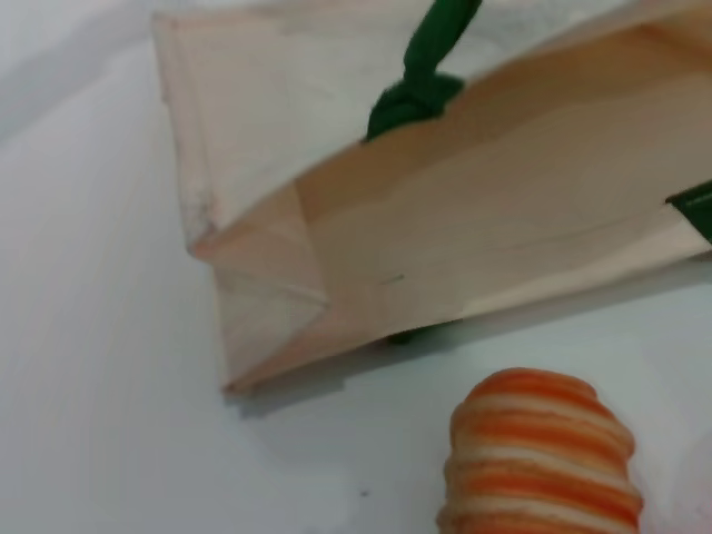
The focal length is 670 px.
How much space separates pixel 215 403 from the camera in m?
0.27

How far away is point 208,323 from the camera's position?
292 mm

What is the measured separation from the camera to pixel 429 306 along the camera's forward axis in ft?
0.90

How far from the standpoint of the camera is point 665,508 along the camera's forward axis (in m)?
0.22

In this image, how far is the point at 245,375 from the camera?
0.889ft

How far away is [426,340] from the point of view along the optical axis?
271 mm
